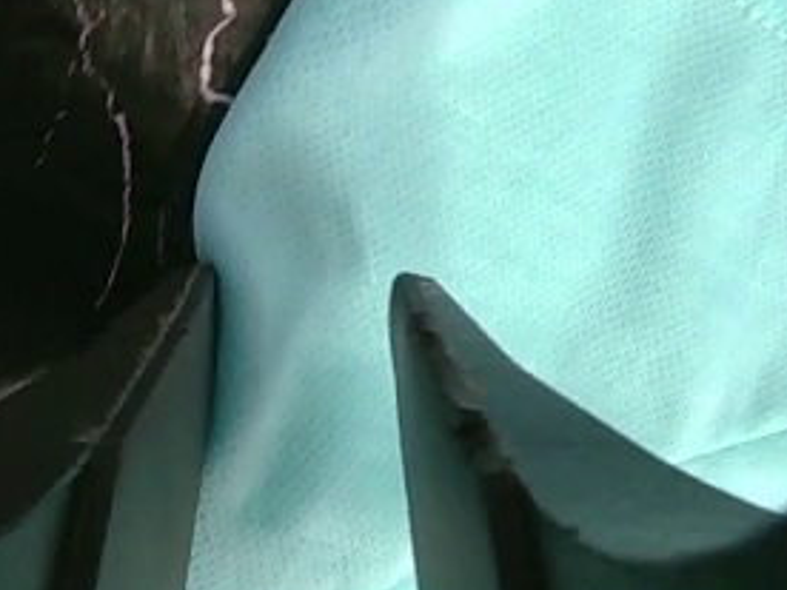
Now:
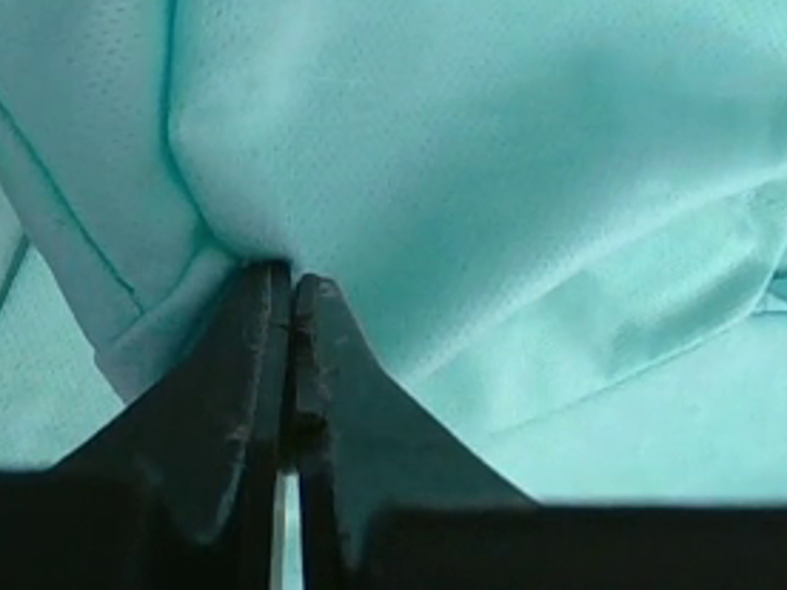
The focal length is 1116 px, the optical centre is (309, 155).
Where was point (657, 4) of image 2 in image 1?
out of view
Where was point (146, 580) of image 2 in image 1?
on the gripper
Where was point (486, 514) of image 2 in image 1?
on the gripper
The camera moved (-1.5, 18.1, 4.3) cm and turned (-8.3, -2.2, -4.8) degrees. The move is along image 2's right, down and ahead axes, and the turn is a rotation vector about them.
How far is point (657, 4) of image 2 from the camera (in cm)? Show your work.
In image 1: out of view, so can't triangulate
Depth ≈ 19.0 cm
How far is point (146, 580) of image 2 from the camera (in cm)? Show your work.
In image 1: it moves with the camera, so can't triangulate
Depth ≈ 3.9 cm
